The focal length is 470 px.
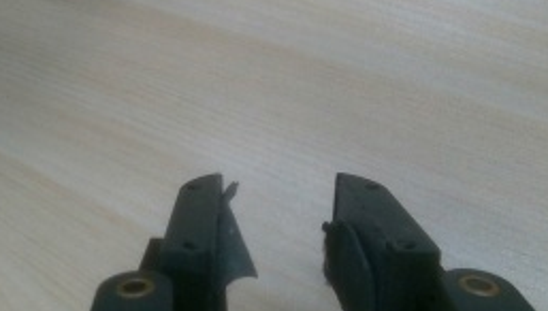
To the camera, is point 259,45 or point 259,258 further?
point 259,45

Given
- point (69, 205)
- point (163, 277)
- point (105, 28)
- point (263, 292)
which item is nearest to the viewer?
point (163, 277)

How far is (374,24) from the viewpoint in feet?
0.558

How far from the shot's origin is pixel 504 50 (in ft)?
0.521

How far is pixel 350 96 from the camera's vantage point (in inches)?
6.25

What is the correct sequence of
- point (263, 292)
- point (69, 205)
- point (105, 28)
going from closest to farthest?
1. point (263, 292)
2. point (69, 205)
3. point (105, 28)

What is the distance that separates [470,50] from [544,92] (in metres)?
0.026

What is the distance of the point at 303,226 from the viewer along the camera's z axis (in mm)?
141

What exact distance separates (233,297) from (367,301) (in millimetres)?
64

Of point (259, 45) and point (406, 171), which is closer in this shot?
point (406, 171)

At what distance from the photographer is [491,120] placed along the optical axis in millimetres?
149

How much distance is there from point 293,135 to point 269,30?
4.5cm

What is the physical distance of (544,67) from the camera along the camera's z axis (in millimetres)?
154

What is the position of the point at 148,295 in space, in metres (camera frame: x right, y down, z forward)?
(-0.019, 0.021, 0.066)

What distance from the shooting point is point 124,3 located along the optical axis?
0.192 meters

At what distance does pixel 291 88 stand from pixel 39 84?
0.101m

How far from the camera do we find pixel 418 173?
14.4cm

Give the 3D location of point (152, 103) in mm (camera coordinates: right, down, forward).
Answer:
(-45, -19, 168)

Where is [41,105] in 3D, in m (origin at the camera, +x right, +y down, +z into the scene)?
(-0.091, -0.020, 0.175)

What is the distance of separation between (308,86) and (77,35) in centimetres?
10.0

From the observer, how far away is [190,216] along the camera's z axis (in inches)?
3.32

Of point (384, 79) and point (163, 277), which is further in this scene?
point (384, 79)

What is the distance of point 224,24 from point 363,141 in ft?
0.236
